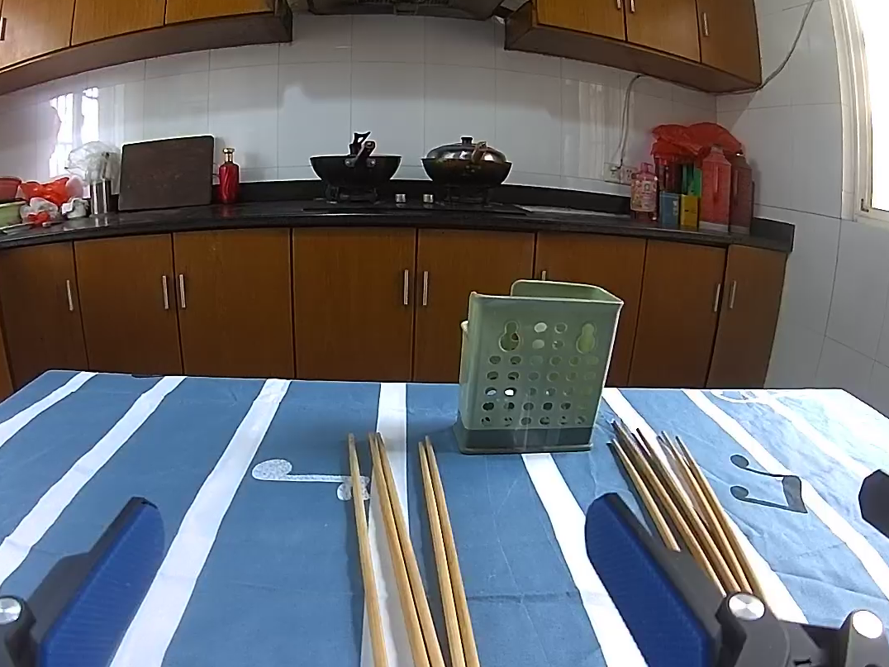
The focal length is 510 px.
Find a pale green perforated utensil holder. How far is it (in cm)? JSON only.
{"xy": [537, 350], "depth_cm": 39.6}
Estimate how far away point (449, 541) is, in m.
0.312
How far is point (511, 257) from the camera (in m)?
1.492
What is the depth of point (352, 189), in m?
1.646
